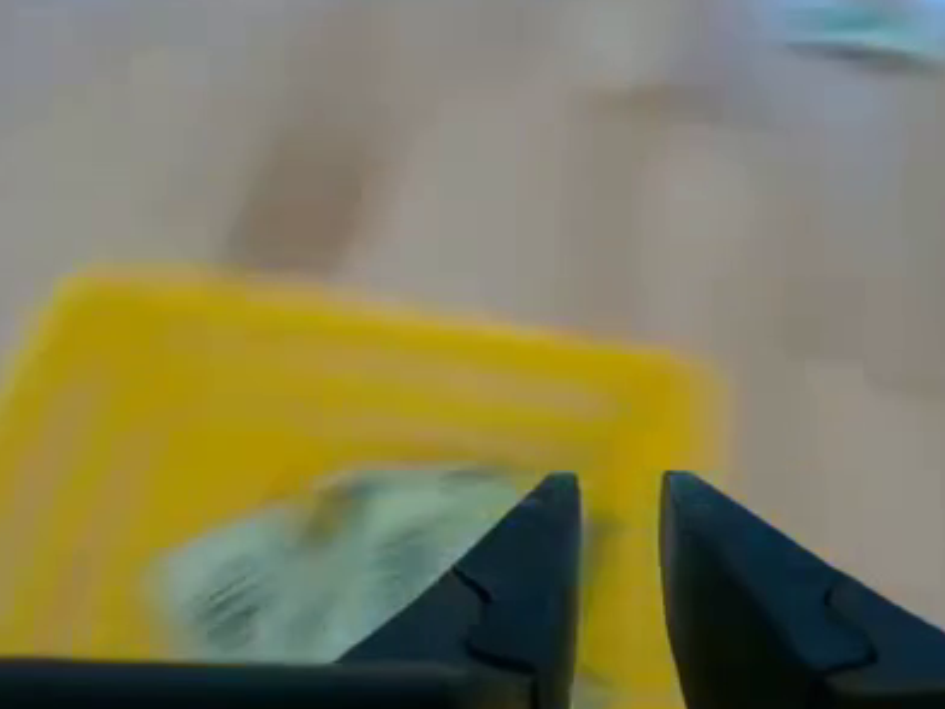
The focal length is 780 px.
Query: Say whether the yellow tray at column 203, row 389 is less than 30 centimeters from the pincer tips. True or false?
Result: True
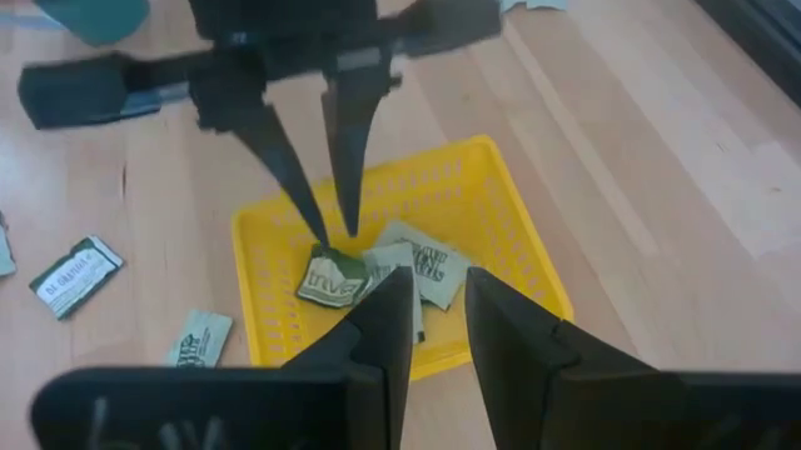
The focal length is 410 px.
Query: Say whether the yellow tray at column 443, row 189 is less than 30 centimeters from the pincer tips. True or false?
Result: True
